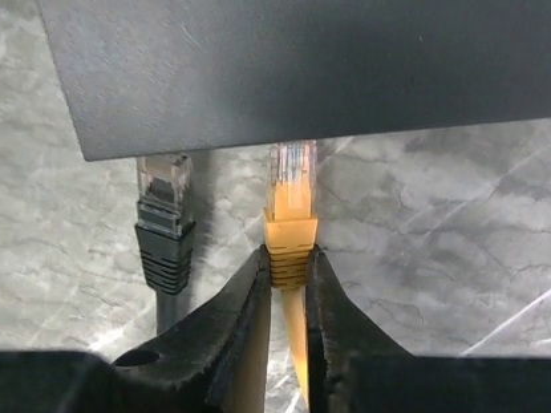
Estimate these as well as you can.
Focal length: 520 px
<question>I want to know how far point (211, 191) is from point (181, 412).
a. 3.9 inches
b. 1.9 inches</question>
<answer>a</answer>
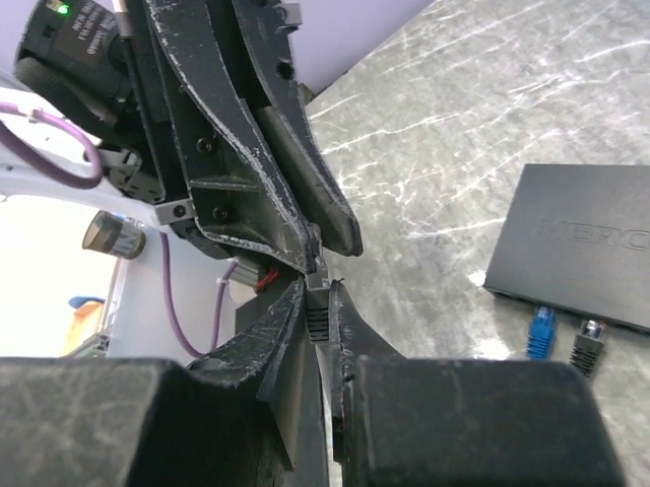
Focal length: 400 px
<question>I want to know how far point (462, 140) is from point (386, 260).
a. 1.1 inches
b. 2.5 inches
c. 5.3 inches</question>
<answer>c</answer>
